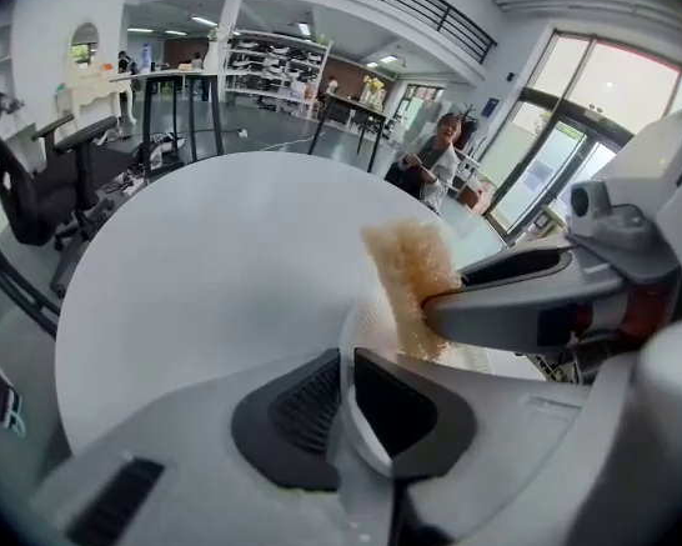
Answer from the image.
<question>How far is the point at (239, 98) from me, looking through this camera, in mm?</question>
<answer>2386 mm</answer>
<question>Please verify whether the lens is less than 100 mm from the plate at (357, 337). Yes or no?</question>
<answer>no</answer>
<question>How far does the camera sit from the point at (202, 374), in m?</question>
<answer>0.088 m</answer>
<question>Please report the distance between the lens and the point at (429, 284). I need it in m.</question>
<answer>0.109 m</answer>
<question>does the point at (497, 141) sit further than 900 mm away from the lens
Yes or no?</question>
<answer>yes</answer>
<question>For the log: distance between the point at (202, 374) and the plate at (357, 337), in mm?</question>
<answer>100 mm</answer>
